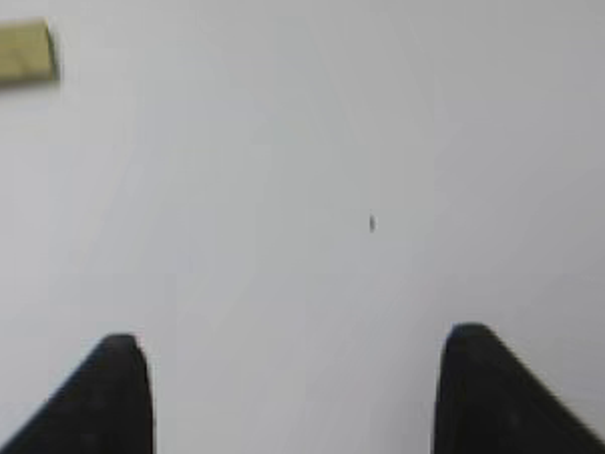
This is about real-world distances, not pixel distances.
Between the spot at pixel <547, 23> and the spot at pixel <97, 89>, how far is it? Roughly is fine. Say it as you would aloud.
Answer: six inches
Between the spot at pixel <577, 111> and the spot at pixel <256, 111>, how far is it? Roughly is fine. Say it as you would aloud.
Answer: five inches
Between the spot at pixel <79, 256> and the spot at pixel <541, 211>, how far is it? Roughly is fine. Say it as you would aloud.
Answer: six inches
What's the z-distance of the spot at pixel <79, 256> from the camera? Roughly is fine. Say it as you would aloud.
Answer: thirteen inches
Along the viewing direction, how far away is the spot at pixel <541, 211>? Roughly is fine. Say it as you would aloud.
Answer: fourteen inches
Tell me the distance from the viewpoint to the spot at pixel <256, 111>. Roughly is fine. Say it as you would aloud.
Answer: fourteen inches
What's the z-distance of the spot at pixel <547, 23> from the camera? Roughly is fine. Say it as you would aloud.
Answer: fourteen inches
